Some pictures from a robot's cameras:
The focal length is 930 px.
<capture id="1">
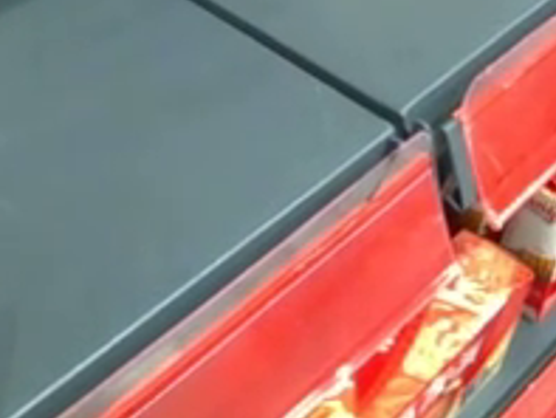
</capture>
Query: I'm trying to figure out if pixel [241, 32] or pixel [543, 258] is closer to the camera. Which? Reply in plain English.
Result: Between pixel [241, 32] and pixel [543, 258], the one closer to the camera is pixel [241, 32].
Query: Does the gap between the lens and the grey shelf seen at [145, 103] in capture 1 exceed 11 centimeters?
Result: Yes.
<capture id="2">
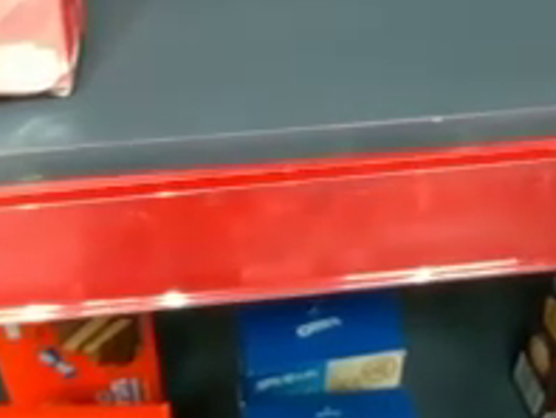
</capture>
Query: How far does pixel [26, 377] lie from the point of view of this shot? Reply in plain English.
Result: Along the camera's viewing axis, pixel [26, 377] is 57.4 centimeters out.
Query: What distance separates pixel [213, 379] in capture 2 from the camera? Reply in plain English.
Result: The depth of pixel [213, 379] in capture 2 is 66.6 centimeters.
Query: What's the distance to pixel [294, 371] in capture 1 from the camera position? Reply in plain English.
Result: Pixel [294, 371] in capture 1 sits 24.6 centimeters from the camera.
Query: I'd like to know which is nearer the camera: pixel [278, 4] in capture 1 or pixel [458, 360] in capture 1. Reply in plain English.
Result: Comparing how far pixel [278, 4] in capture 1 and pixel [458, 360] in capture 1 are from the camera, the nearer is pixel [278, 4] in capture 1.
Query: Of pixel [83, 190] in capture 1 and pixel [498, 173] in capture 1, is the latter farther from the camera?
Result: Yes.
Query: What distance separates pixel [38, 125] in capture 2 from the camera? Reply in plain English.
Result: The camera is separated from pixel [38, 125] in capture 2 by 26.0 centimeters.
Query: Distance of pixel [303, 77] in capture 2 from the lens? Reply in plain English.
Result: The distance between the lens and pixel [303, 77] in capture 2 is 28.0 centimeters.
